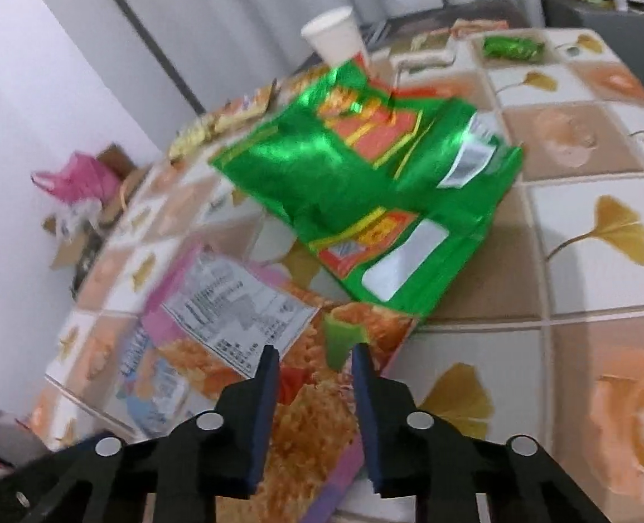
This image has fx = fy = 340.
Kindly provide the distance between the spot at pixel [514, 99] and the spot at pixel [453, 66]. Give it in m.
0.099 m
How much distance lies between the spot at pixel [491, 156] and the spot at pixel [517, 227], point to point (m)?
0.061 m
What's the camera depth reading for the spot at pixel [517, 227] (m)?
0.200 m
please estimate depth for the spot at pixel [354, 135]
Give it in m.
0.289 m
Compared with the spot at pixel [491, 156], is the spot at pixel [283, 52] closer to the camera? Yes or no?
no
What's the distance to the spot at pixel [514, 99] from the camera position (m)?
0.254 m
